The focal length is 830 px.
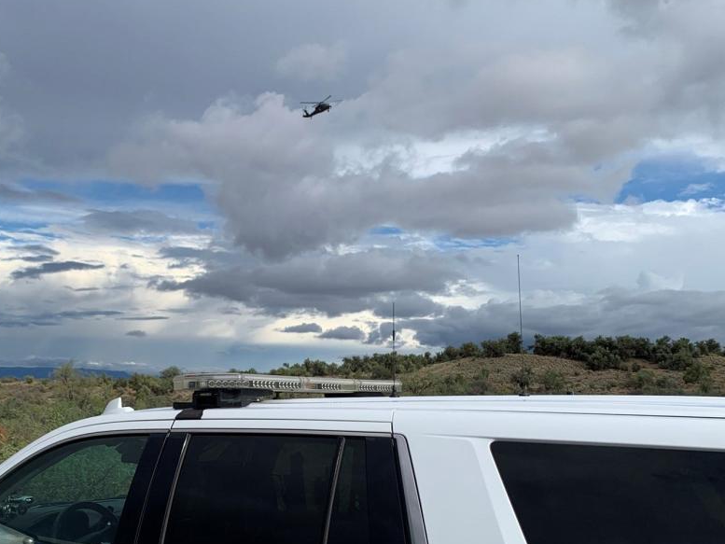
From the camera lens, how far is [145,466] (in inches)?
120

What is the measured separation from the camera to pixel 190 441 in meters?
3.03

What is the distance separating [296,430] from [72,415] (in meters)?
13.6

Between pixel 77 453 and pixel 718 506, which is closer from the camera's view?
pixel 718 506

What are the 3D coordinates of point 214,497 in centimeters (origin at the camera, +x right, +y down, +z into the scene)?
(-53, 81, 290)

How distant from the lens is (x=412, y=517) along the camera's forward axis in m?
2.47

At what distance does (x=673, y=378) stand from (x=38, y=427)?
1463 cm

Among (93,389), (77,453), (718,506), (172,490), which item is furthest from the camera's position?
(93,389)

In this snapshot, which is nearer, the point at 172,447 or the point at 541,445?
the point at 541,445

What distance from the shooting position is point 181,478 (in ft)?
9.76

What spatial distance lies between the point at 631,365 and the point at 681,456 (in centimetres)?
2146

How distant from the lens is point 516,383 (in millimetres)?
19054

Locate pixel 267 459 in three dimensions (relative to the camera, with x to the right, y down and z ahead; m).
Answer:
(-0.34, 0.67, 2.88)

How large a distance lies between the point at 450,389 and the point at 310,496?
1263cm

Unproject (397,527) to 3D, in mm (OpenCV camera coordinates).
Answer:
(105, 777, 2489)

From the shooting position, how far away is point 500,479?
2.40 metres

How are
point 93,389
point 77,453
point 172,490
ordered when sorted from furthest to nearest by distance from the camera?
point 93,389 → point 77,453 → point 172,490

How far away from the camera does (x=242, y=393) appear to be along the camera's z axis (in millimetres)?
3252

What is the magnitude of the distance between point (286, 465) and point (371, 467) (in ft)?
1.17

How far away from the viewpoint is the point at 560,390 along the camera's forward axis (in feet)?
60.0

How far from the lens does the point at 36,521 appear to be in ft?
11.2

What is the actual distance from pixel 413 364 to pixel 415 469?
24381mm

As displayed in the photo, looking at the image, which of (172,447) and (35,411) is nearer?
(172,447)
